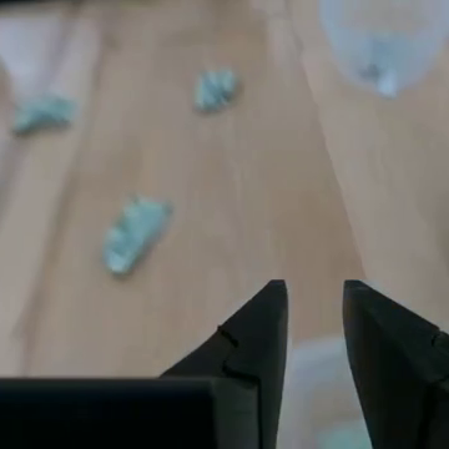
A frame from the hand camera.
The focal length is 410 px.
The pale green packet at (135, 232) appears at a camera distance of 25.5 centimeters.
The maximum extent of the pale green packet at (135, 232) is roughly 5.6 centimeters.
